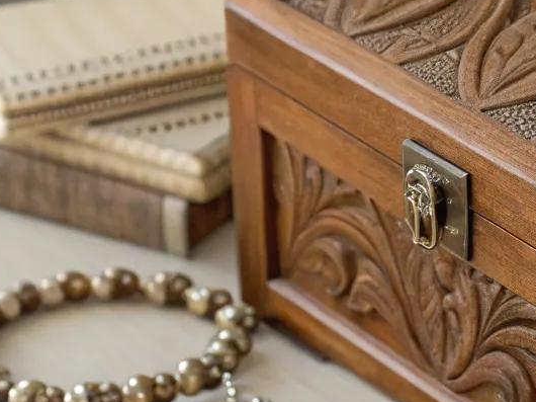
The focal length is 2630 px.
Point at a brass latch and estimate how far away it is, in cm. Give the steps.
Position in the image: (435, 201)
Opposite edges: (409, 138), (455, 254)
Size in the image = sqrt((455 - 409)^2 + (254 - 138)^2) = 125 px
Actual size: about 3.1 cm
Distance = focal length * actual size / size in the image = 2630 * 3.1 / 125 = 65.2 cm
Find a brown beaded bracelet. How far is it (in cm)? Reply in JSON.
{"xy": [103, 392], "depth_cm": 68.7}
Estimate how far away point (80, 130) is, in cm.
75.5
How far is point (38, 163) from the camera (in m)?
0.759
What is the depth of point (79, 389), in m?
0.688
